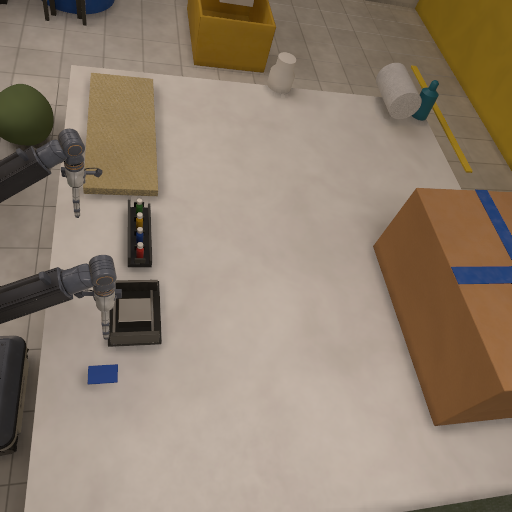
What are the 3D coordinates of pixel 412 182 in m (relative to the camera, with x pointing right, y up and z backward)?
(0.818, 0.384, -2.446)

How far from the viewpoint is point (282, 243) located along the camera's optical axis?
6.634 ft

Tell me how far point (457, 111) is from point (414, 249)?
311.4 cm

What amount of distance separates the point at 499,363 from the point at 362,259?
0.76 metres

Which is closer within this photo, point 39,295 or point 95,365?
point 39,295

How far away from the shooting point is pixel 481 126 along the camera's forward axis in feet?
14.10

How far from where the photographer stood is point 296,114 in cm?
254.5

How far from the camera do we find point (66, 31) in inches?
146.06

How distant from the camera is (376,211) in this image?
2.26 m

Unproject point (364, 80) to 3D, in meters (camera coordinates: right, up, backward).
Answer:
(0.993, 1.607, -4.286)

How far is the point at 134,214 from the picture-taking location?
1.90 m

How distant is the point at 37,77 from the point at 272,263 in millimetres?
2513

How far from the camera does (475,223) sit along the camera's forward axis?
1770 mm

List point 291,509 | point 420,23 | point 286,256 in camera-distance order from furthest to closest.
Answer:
point 420,23, point 286,256, point 291,509

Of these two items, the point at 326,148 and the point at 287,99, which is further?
the point at 287,99

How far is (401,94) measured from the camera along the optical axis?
2.53 m

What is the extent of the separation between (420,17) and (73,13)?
12.135 ft

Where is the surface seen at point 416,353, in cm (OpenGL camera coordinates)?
(61.9, -37.6, -180.6)

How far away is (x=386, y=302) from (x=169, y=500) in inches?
44.38

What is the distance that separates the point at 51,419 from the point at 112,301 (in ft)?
1.46

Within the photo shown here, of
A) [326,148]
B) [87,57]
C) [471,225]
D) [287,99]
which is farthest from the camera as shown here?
[87,57]

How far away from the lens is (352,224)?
2179mm

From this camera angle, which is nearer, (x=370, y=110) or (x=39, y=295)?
(x=39, y=295)
